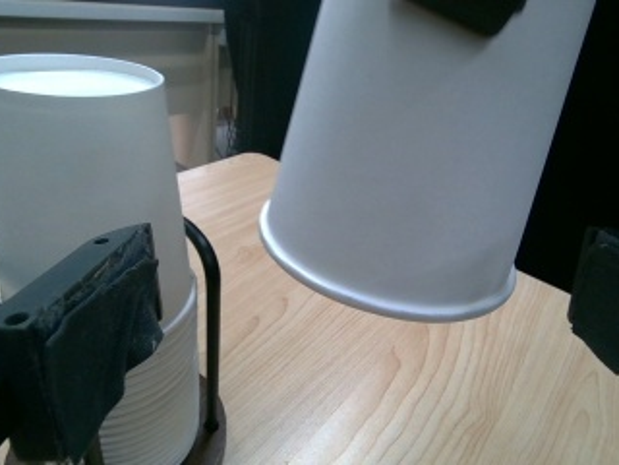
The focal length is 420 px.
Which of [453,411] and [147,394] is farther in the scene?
[453,411]

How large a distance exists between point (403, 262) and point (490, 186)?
0.089 ft

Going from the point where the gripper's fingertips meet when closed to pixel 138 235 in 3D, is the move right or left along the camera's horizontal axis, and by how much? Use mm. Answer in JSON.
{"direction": "left", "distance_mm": 46}

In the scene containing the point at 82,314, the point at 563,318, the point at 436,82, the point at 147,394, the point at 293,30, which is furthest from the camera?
the point at 293,30

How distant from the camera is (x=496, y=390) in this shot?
0.979 ft

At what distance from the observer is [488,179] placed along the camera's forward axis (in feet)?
0.32

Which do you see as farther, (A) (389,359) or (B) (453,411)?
(A) (389,359)

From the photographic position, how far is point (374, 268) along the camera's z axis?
0.344 feet

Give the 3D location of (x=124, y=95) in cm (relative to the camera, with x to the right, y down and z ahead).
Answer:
(-5.3, -3.9, 12.3)

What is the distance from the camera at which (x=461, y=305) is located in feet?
0.35

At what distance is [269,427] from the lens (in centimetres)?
25.3

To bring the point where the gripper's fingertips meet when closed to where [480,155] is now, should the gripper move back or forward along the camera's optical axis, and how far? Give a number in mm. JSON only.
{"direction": "back", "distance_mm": 20}

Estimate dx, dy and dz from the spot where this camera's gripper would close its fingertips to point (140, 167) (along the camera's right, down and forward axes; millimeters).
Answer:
(-67, -28, 22)

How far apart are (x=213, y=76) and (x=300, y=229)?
182.3 centimetres

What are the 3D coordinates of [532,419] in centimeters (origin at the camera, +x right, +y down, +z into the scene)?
(15.3, 12.8, 28.1)

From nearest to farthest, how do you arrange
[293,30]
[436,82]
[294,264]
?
[436,82] < [294,264] < [293,30]

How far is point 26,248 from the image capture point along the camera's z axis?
0.13m

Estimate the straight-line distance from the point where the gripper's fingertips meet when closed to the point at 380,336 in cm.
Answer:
23.4

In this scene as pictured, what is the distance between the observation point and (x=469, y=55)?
0.275 ft

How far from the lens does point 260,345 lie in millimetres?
307

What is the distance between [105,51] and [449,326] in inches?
59.07

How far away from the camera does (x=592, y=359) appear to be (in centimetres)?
33.8

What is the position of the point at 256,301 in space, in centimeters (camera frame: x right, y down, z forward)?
(-4.3, 5.7, 34.7)

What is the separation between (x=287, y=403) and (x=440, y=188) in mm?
215

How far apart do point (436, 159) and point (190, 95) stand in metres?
1.82

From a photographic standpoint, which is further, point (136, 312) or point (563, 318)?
point (563, 318)

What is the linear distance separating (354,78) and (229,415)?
227mm
